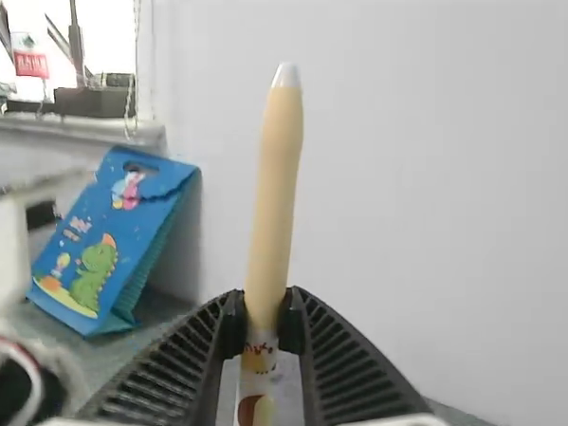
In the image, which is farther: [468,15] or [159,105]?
[159,105]

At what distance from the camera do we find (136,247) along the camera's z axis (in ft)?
1.914

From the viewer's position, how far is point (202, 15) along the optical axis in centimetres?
57.7

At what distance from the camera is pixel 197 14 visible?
0.581m

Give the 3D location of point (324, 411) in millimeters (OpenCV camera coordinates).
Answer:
(7, 36, 78)

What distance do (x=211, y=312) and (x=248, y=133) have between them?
470 millimetres

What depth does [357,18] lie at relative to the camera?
0.463 metres

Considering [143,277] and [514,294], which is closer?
[514,294]

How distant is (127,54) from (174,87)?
0.437ft

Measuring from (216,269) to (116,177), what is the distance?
0.688ft

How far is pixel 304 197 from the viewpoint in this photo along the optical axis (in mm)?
531

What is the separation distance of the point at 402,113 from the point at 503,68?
0.100 metres

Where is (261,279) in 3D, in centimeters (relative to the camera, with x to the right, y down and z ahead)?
(-0.6, 1.8, 11.9)

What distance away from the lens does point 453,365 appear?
1.515 ft

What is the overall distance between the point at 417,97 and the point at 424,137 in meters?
0.041

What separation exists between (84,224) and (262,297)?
0.596 m

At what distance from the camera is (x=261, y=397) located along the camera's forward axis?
0.128 m

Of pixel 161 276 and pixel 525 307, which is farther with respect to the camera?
pixel 161 276

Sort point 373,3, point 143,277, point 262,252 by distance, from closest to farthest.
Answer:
point 262,252 < point 373,3 < point 143,277

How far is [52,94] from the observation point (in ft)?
2.684

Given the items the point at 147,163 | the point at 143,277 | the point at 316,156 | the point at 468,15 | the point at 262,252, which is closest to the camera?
the point at 262,252

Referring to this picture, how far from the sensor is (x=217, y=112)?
23.10 inches

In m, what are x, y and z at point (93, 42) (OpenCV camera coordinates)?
(-0.349, -0.313, 0.797)
